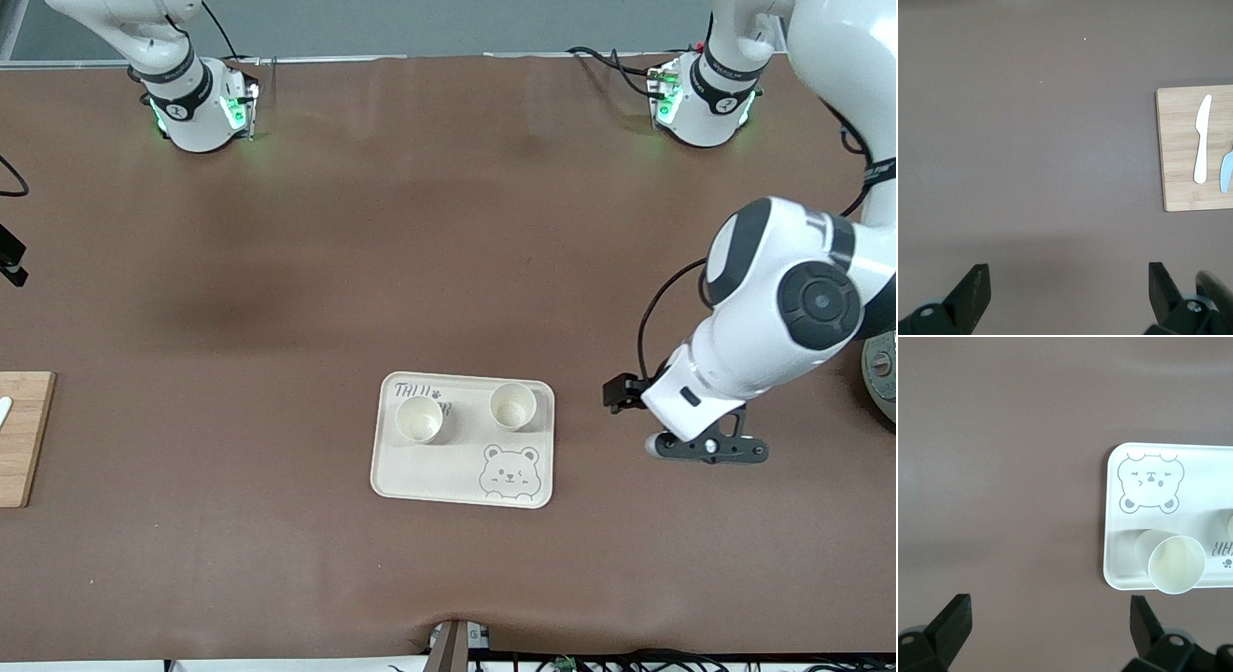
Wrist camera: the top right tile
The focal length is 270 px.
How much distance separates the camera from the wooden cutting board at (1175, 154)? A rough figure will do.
Approx. 0.51 metres

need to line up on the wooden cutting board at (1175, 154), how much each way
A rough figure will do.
Right: 0.18 metres / up: 0.05 metres

